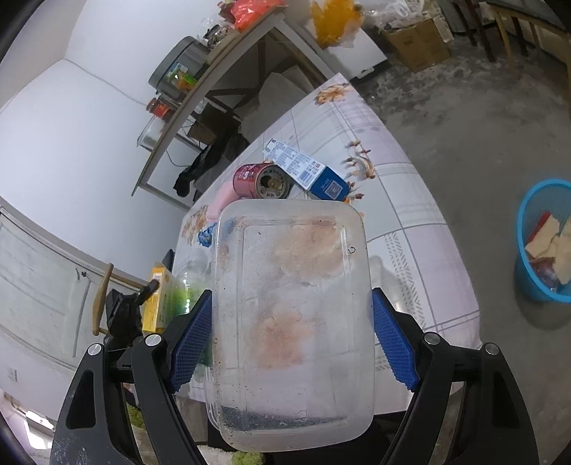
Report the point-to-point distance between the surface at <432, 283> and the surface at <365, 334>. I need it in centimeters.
Around 10.3 centimeters.

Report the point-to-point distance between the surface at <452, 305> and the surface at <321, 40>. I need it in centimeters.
Around 163.8 centimeters.

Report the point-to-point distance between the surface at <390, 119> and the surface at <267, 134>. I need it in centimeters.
Around 70.2 centimeters.

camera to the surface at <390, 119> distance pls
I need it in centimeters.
Around 90.3 centimeters.

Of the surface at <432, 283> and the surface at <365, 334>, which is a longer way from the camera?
The surface at <432, 283>.

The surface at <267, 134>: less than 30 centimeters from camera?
No.

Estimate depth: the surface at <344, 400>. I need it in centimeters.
Around 9.1 centimeters.

